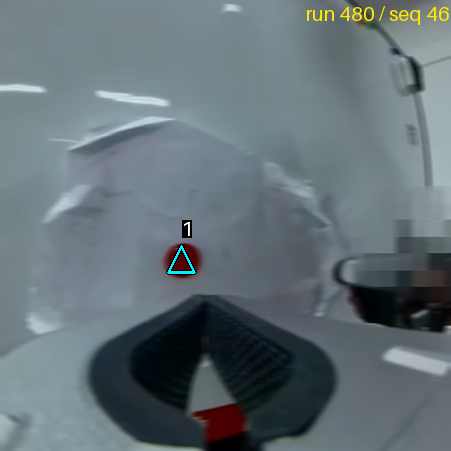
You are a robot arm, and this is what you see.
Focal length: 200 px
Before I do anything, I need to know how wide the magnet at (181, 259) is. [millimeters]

About 30 millimetres

